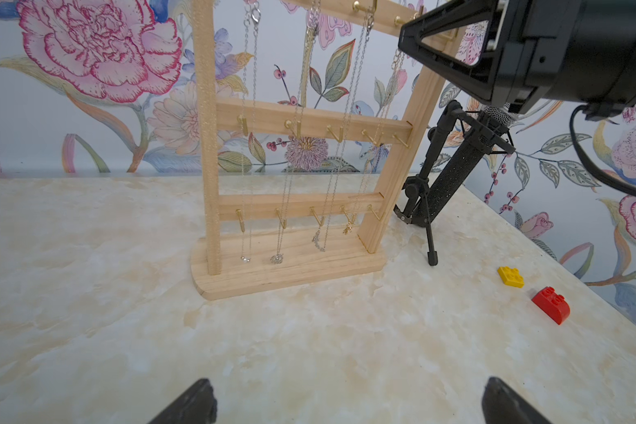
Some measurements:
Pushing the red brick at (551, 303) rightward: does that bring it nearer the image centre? no
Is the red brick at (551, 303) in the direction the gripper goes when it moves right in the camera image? yes
